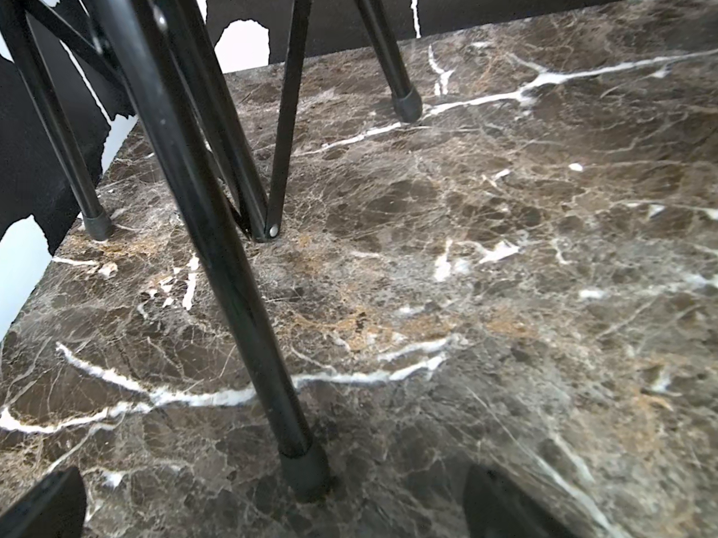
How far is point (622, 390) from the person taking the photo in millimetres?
176

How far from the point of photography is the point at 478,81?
0.31 m

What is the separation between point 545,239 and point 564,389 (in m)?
0.08

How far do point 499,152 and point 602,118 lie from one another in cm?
6.3

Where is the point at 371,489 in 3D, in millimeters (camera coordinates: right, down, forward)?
(4, 83, 159)

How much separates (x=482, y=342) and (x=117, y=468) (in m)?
0.18

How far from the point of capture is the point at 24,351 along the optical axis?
0.685ft

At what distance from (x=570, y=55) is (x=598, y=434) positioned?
0.850 feet

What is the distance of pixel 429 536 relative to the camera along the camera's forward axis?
0.15 m

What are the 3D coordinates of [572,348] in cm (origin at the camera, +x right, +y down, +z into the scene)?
(8.9, 3.2, 18.8)

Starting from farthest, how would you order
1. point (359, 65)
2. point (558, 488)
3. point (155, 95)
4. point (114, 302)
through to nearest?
point (359, 65), point (114, 302), point (558, 488), point (155, 95)

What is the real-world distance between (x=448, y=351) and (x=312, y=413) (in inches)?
2.70

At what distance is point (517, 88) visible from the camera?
301mm

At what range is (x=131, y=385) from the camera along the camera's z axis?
0.19m

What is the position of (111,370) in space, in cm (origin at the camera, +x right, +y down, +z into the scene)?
(-14.2, 5.5, 19.8)

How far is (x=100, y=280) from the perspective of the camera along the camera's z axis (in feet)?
0.78

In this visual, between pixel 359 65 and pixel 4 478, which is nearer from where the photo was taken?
pixel 4 478

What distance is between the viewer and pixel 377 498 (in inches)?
6.17

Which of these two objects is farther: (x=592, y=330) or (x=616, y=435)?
(x=592, y=330)

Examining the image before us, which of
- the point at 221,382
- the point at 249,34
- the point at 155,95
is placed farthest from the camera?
the point at 249,34

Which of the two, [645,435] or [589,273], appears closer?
[645,435]

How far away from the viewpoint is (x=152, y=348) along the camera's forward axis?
204 mm
